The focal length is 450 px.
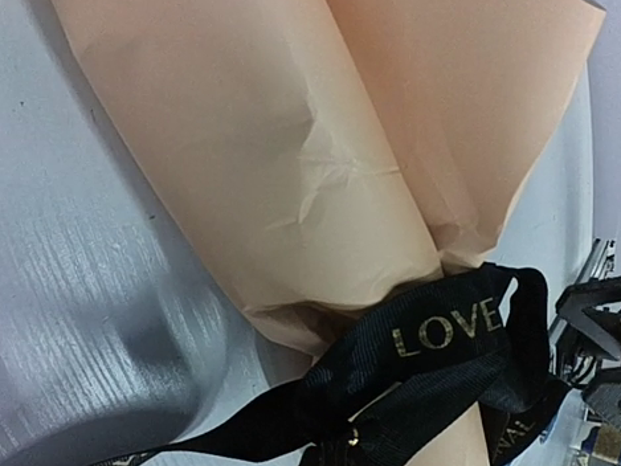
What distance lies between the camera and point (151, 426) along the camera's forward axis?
0.426ft

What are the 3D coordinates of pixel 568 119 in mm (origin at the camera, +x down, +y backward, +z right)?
(-127, -433, 285)

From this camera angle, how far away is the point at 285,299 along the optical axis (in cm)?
11.4

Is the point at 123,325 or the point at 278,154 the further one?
the point at 123,325

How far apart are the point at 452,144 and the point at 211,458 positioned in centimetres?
13.2

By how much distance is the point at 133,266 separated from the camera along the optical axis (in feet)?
0.403

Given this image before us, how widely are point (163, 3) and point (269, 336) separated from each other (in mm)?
95

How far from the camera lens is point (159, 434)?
0.132 m

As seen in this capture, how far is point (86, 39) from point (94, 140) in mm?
34

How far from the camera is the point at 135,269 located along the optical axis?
124 millimetres

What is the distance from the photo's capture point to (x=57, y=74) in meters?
0.101

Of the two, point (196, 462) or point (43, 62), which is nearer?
point (43, 62)

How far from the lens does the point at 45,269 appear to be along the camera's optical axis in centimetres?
10.5

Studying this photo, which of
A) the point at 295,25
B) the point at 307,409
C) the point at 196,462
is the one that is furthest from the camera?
the point at 196,462

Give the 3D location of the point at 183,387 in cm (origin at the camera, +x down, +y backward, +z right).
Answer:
(5.0, -13.8, -4.2)

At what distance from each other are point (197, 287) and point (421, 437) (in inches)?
3.30

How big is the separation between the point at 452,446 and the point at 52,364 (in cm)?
14.2

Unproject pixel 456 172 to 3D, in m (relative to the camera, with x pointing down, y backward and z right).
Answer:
(-0.015, -0.106, 0.036)

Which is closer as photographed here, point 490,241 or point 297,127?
point 297,127

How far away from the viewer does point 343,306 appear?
0.372ft

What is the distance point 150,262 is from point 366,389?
71 millimetres

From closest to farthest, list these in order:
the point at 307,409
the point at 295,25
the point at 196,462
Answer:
the point at 295,25 → the point at 307,409 → the point at 196,462

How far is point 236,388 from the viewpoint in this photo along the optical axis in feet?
0.502
